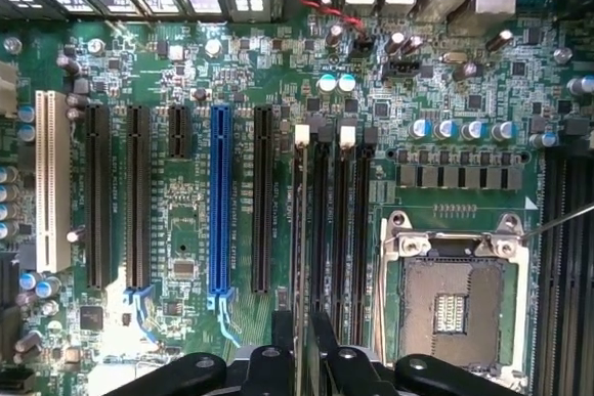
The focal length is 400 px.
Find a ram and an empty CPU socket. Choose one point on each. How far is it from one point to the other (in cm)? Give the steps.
Ram: pixel (299, 260), depth ≈ 20.2 cm
Empty CPU socket: pixel (451, 306), depth ≈ 20.1 cm
Offset across the image ≈ 7.9 cm
Depth offset = 20.2 - 20.1 = 0.1 cm
Straight-line distance = sqrt(offset across the image^2 + depth offset^2) = sqrt(7.9^2 + 0.1^2) = 7.9 cm
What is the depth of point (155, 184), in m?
0.203
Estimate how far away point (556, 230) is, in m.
0.198
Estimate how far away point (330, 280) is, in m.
0.201
